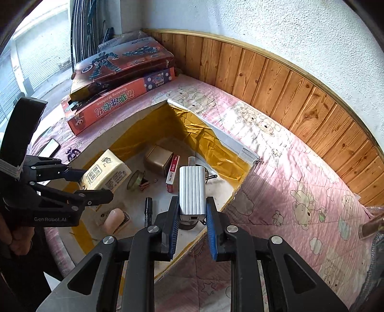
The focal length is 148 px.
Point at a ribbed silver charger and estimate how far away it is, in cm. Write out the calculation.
Position in the image: (192, 192)
Opposite edges: (179, 193), (205, 192)
Apparent size = sqrt((205 - 179)^2 + (193 - 192)^2) = 26 px
Real size ≈ 2.1 cm
Distance from the camera = focal length * real size / apparent size = 148 * 2.1 / 26 = 12.0 cm
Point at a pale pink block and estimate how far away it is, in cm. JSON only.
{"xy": [114, 221], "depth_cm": 22.0}
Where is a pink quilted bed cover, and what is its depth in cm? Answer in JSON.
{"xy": [300, 197], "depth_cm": 30.5}
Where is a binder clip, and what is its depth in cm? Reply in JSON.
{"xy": [145, 184], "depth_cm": 27.9}
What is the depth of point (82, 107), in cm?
36.1
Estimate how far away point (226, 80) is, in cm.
51.6
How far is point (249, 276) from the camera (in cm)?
4.5
